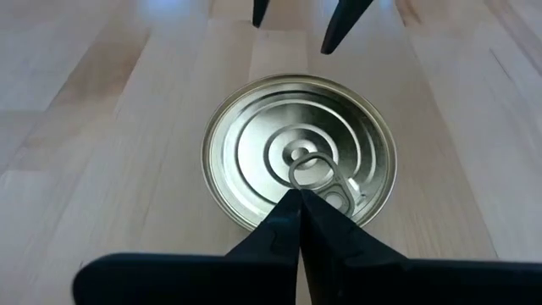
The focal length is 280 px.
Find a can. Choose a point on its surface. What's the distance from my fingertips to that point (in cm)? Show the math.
Where the fingertips would meet: at (298, 203), depth ≈ 11.0 cm
Can: at (294, 115), depth ≈ 12.4 cm
Forward = object depth − fingertip depth = 12.4 − 11.0 = 1.4 cm
Right of the fingertips ≈ -0.1 cm
Down from the fingertips ≈ -3.7 cm
Straight-line distance = √(forward² + right² + down²) = √(1.4² + (-0.1)² + (-3.7)²) = 4.0 cm
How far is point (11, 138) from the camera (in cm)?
15.4
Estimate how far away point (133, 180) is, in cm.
14.2
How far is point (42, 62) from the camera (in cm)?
18.7
